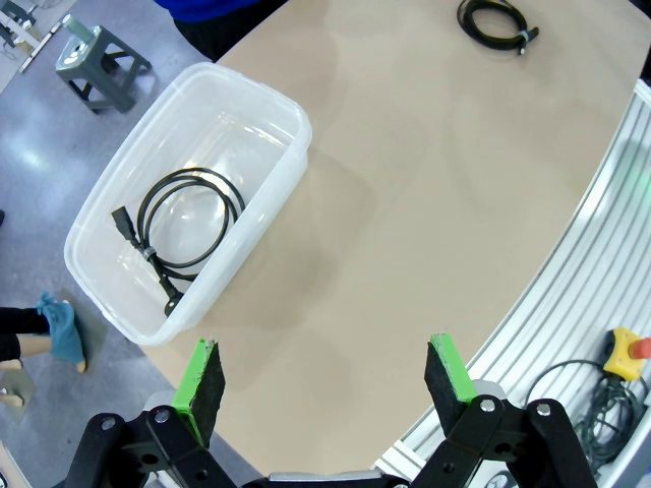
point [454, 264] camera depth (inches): 18
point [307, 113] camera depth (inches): 20
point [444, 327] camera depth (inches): 17
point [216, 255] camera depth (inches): 15
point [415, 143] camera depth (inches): 19
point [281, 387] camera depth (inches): 18
